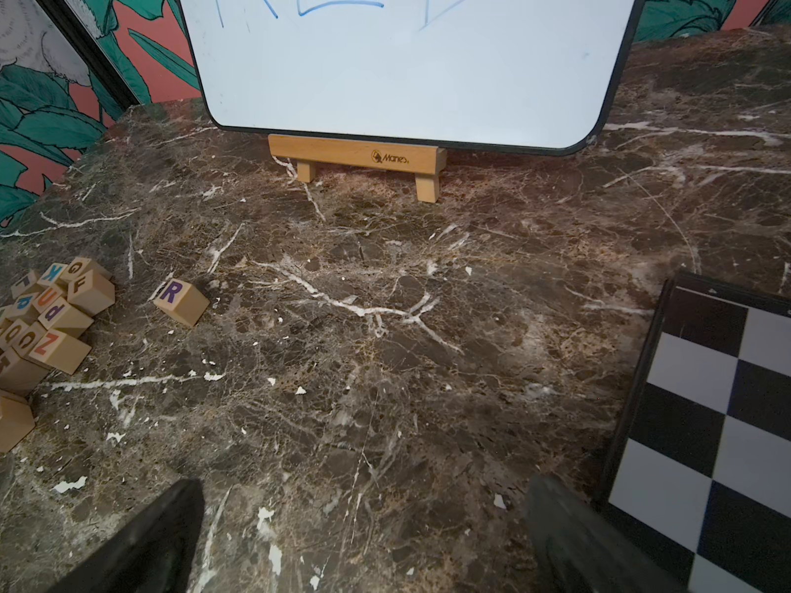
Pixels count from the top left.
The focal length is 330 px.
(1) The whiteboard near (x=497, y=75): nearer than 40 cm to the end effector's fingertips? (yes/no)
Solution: yes
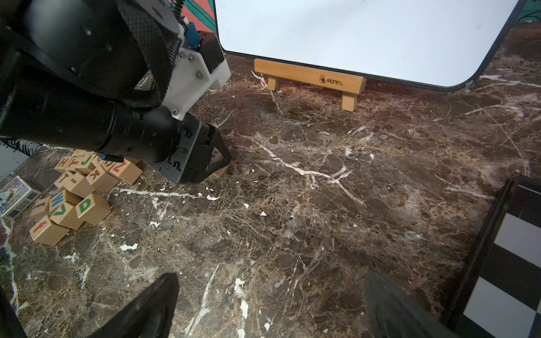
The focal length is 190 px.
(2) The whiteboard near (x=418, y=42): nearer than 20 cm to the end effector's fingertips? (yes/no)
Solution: no
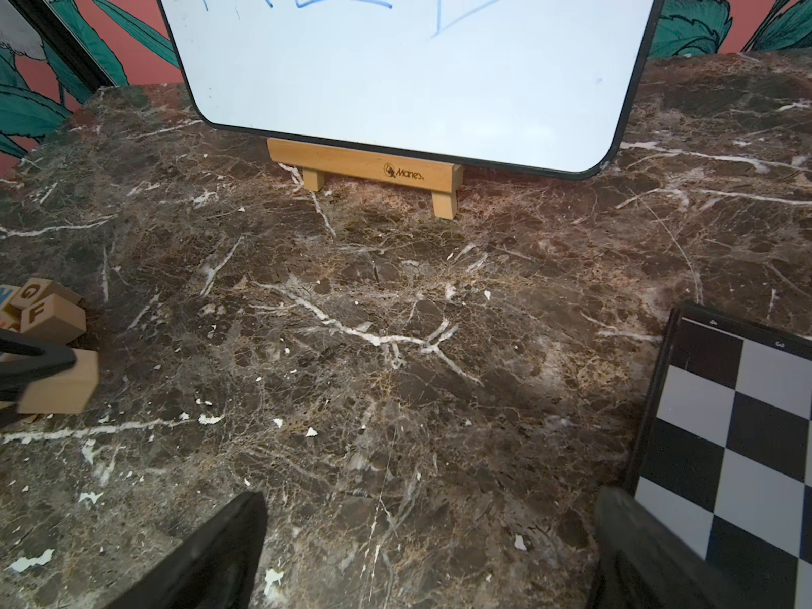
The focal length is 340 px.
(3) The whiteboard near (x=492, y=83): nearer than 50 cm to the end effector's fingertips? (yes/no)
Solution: yes
